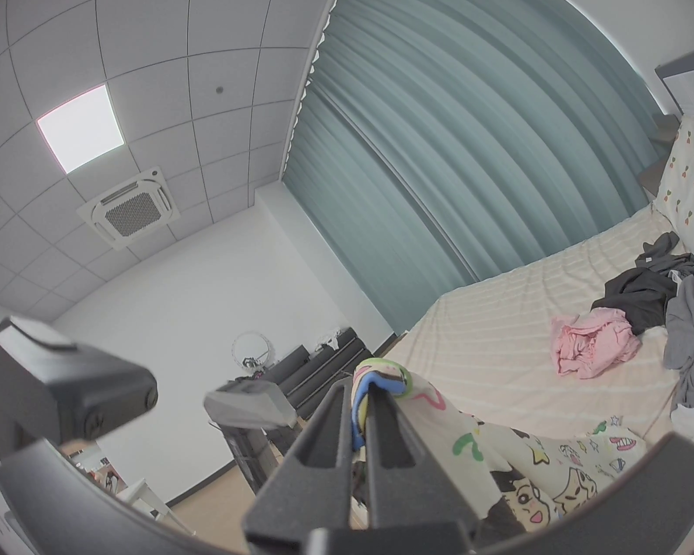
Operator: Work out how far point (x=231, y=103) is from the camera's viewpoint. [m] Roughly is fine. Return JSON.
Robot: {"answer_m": 1.6}
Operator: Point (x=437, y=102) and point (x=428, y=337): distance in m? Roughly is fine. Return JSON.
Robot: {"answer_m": 1.5}
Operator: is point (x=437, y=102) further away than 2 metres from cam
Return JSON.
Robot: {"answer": false}
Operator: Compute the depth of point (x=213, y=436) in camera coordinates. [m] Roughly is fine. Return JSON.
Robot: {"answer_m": 2.3}
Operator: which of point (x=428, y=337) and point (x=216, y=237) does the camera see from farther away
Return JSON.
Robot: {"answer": "point (x=216, y=237)"}
